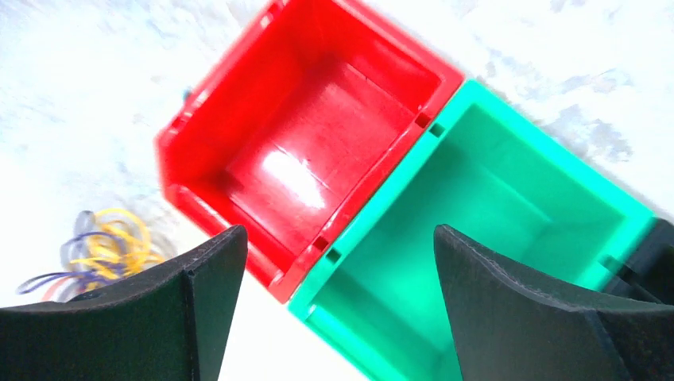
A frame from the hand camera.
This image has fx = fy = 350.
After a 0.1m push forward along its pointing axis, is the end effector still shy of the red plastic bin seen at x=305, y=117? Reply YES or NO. YES
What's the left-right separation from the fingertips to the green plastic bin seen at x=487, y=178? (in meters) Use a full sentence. For the fingers to line up with the green plastic bin seen at x=487, y=178, the hand should shift 0.110m to the right.
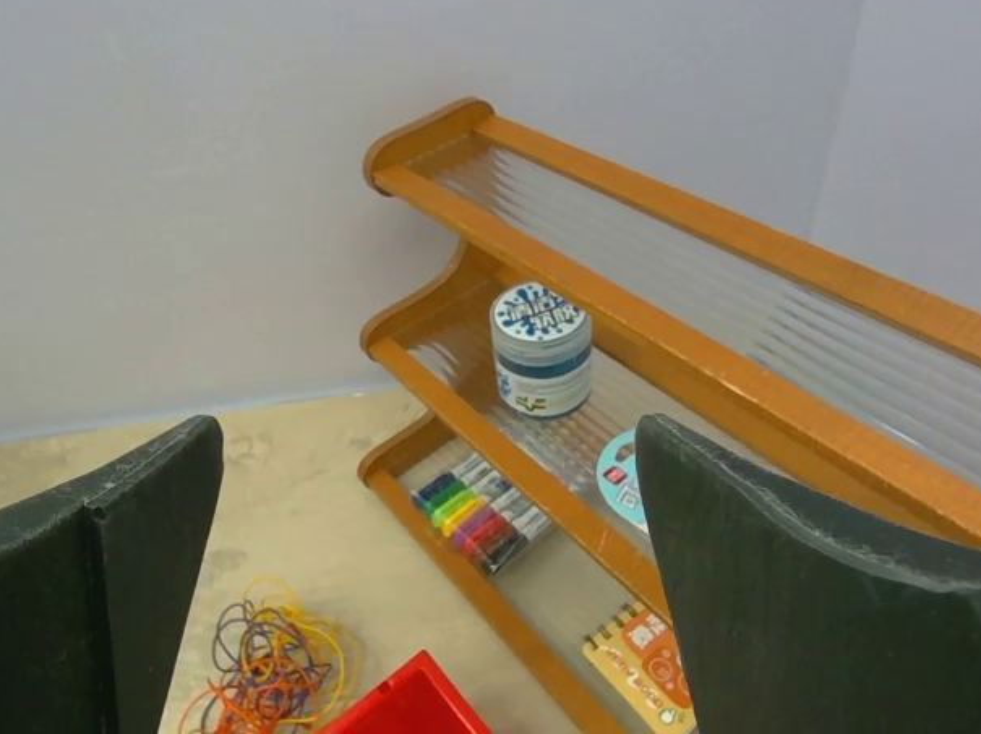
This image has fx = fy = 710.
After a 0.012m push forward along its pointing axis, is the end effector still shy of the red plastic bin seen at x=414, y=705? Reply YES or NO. YES
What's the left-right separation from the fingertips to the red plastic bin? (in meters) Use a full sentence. For the fingers to line up with the red plastic bin, the hand should shift 0.012m to the left.
